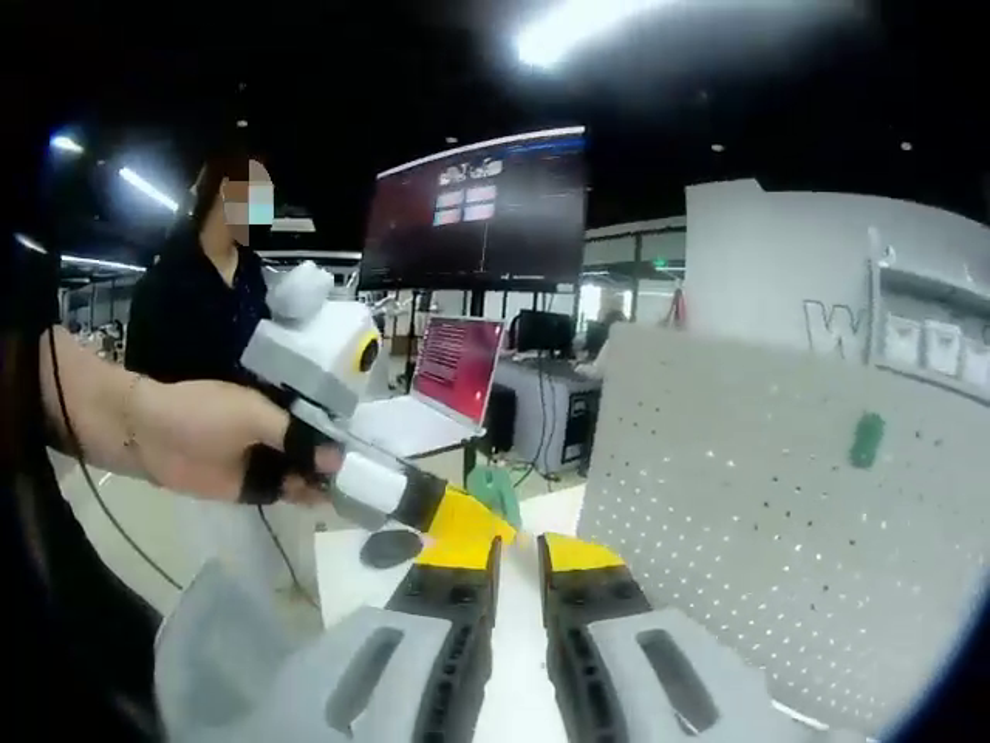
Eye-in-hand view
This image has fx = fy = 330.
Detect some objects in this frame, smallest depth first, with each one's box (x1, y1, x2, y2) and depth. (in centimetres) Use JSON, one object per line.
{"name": "green oval object", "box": [466, 466, 521, 529], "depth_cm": 17.8}
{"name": "large black monitor", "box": [359, 127, 586, 291], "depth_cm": 58.7}
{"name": "silver laptop", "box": [350, 316, 504, 458], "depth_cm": 78.7}
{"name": "black computer tower", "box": [480, 384, 517, 457], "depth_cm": 274.9}
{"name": "black computer monitor", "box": [515, 310, 574, 354], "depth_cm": 306.3}

